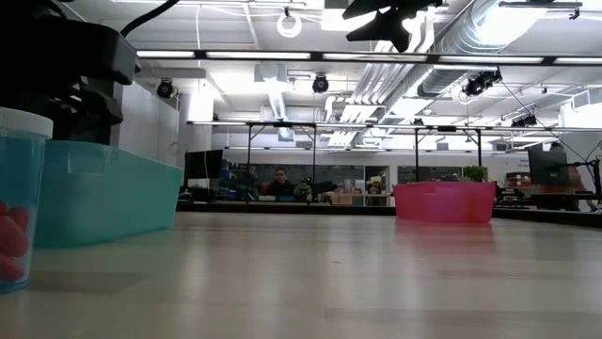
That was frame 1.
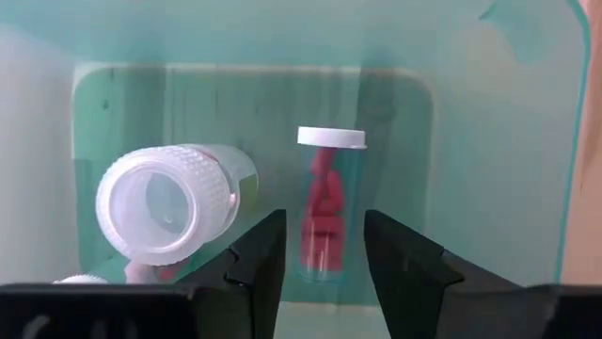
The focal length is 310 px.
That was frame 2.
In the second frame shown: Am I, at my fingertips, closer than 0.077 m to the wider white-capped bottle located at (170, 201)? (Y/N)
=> Y
